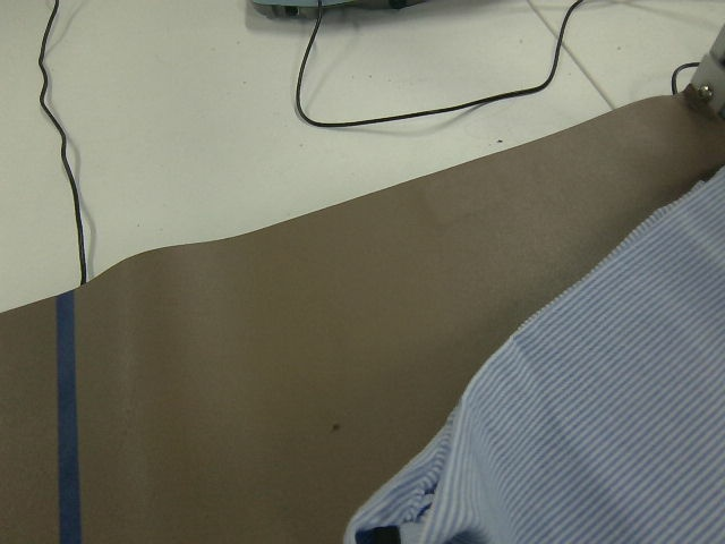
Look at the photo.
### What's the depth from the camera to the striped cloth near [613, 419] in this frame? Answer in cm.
20.4 cm

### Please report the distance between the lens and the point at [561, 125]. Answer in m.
0.440 m

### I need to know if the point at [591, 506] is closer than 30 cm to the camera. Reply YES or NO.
YES

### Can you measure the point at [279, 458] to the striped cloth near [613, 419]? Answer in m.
0.138 m

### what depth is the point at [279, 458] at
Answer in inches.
9.0 in

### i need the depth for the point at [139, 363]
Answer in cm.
25.8 cm

